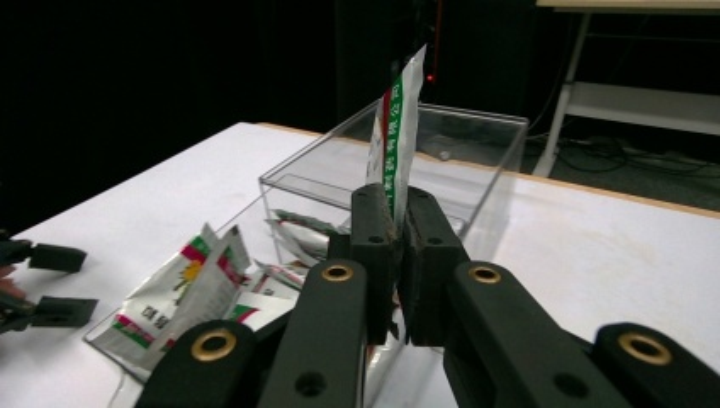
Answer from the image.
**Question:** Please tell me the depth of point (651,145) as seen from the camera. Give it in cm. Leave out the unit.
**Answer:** 179.2

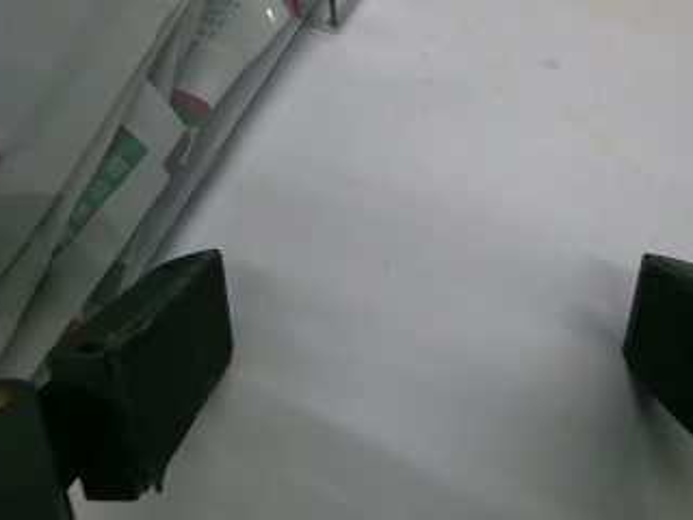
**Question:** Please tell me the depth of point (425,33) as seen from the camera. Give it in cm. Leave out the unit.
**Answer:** 14.2

